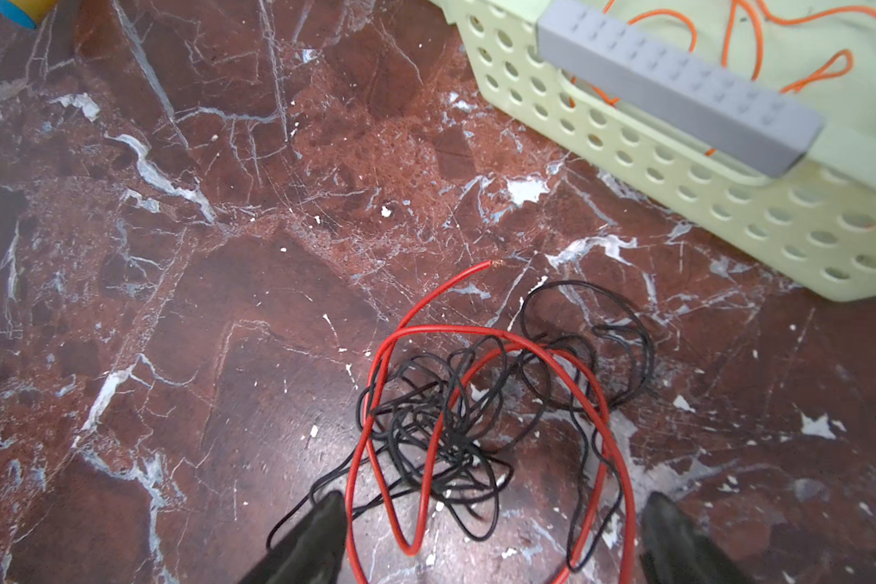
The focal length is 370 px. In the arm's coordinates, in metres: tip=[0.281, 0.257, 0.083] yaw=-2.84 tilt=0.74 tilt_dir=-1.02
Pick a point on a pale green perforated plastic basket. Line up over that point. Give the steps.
Pale green perforated plastic basket: at (823, 222)
Where the gripper would land: (521, 459)
Offset right in the image ≈ 0.105 m
Offset up in the image ≈ 0.076 m
Image right, in the arm's axes = (cos(yaw), sin(yaw)) = (cos(-2.84), sin(-2.84)) = (-0.955, -0.297)
Image up, in the arm's axes = (-sin(yaw), cos(yaw)) = (0.297, -0.955)
Move = offset right · image right + offset up · image up = 0.105 · (-0.955, -0.297) + 0.076 · (0.297, -0.955) = (-0.078, -0.104) m
Goal = tip + move = (0.281, 0.257) + (-0.078, -0.104) = (0.203, 0.153) m
Distance to move = √((-0.078)² + (-0.104)²) = 0.130 m
Lined up already (within 0.02 m)? 0.130 ≥ 0.02, so no
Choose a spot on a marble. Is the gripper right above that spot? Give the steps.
Marble: at (252, 159)
Where the gripper would land: (521, 459)
Offset right in the image ≈ -0.165 m
Offset up in the image ≈ 0.161 m
Image right, in the arm's axes = (cos(yaw), sin(yaw)) = (cos(-2.84), sin(-2.84)) = (-0.955, -0.297)
Image up, in the arm's axes = (-sin(yaw), cos(yaw)) = (0.297, -0.955)
Move = offset right · image right + offset up · image up = -0.165 · (-0.955, -0.297) + 0.161 · (0.297, -0.955) = (0.205, -0.105) m
Goal = tip + move = (0.281, 0.257) + (0.205, -0.105) = (0.486, 0.152) m
Distance to move = √(0.205² + (-0.105)²) = 0.230 m
Lined up (within 0.02 m)? 0.230 ≥ 0.02, so no
